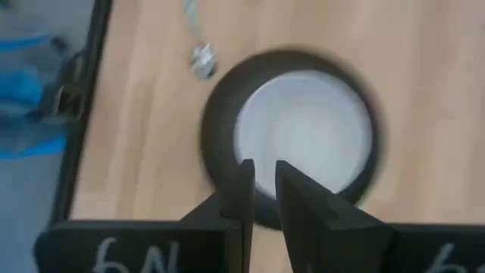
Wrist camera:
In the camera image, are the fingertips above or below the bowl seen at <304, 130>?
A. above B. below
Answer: B. below
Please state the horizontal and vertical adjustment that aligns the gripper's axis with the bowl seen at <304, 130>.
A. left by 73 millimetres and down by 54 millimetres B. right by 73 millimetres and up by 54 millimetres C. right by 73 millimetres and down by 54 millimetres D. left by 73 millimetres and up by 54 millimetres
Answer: C. right by 73 millimetres and down by 54 millimetres
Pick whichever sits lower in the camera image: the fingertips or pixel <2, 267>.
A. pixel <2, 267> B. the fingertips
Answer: A. pixel <2, 267>
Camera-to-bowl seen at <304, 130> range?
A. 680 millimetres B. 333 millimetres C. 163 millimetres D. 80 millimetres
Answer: B. 333 millimetres
